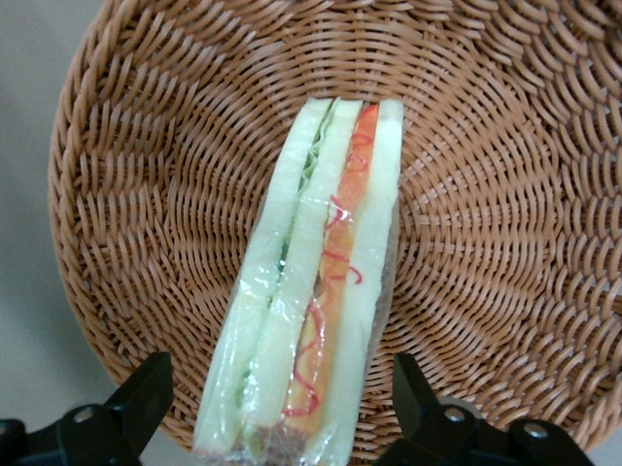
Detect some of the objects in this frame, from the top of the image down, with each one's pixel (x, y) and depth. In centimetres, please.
brown wicker basket: [173, 119]; 20.5 cm
wrapped sandwich: [309, 304]; 12.5 cm

